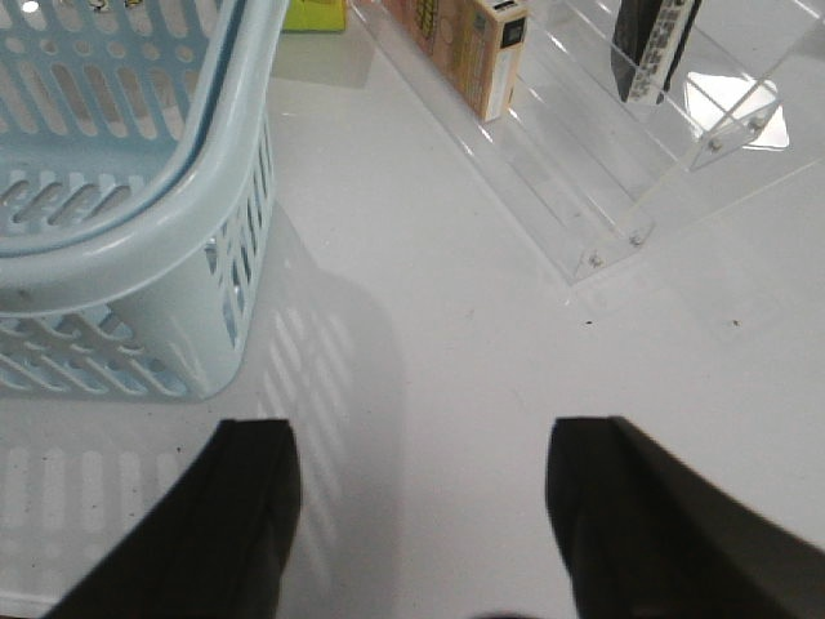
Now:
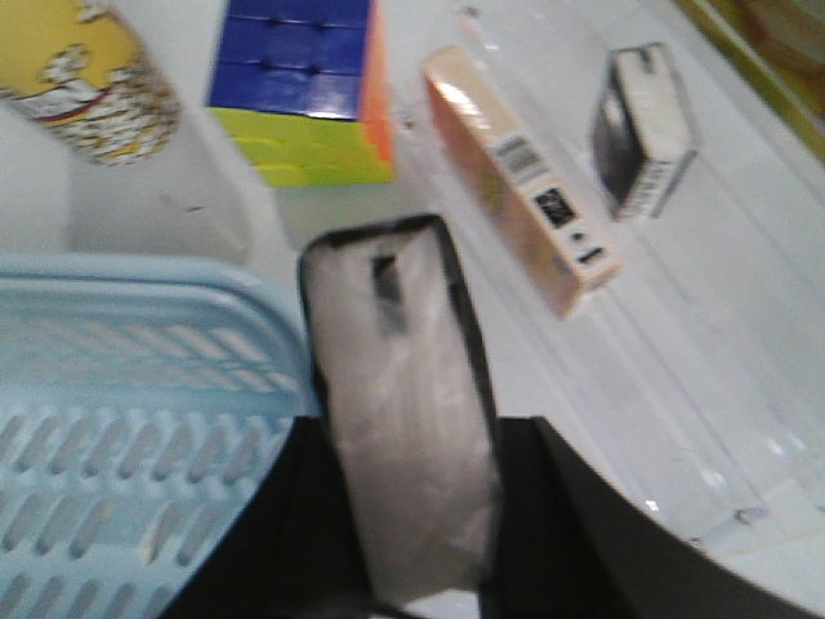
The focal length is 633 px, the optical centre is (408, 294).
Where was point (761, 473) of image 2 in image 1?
[658, 234]
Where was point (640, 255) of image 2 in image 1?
[549, 88]
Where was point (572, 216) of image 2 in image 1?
out of view
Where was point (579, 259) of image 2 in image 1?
[494, 7]
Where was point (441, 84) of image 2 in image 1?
out of view
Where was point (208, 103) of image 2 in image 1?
out of view
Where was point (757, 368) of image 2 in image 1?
[650, 163]
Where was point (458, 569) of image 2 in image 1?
out of view
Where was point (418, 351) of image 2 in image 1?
out of view
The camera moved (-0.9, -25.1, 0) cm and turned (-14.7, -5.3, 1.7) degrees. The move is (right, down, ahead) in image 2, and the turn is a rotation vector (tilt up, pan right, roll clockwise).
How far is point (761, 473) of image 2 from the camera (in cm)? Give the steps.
Match in image 1: (658, 234)
Lens distortion: small
With the camera's turn undone = (658, 234) rotated by (14.7, 5.3, -1.7) degrees = (743, 46)
Parallax in y = 46 − 473 = -427 px
Pixels from centre = 46 − 294 = -248 px
Depth = (focal length × move down − pixels from centre × move ahead) / parallax = (633 × (-25.1) − (-248) × 0) / (-427) = (-15888.3 − 0) / (-427) = -15888.3 / (-427) = 37.2 cm
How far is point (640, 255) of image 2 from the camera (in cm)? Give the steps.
Match in image 1: (549, 88)
Lens distortion: small
With the camera's turn undone = (549, 88) rotated by (14.7, 5.3, -1.7) degrees = (626, -128)
Parallax in y = -128 − 255 = -383 px
Pixels from centre = -128 − 294 = -422 px
Depth = (focal length × move down − pixels from centre × move ahead) / parallax = (633 × (-25.1) − (-422) × 0) / (-383) = (-15888.3 − 0) / (-383) = -15888.3 / (-383) = 41.5 cm
